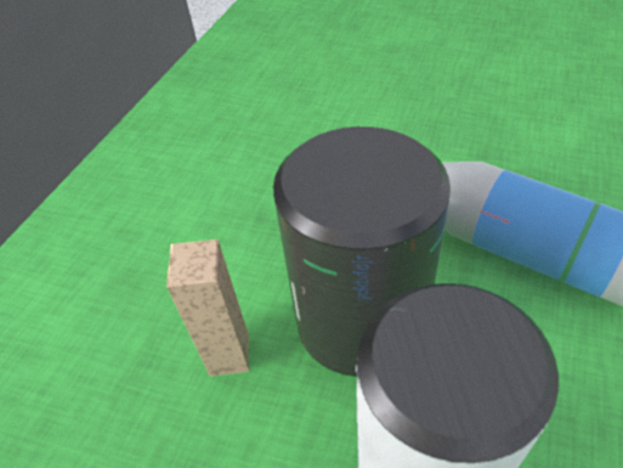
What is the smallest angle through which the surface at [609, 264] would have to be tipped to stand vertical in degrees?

31 deg

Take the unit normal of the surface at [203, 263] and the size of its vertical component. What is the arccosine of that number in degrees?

0 deg

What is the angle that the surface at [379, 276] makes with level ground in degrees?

90 deg

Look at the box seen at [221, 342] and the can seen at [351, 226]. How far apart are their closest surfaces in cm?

2.8 centimeters

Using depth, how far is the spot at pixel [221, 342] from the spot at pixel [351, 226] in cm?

10.1 centimeters

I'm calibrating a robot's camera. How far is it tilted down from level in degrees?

47 deg

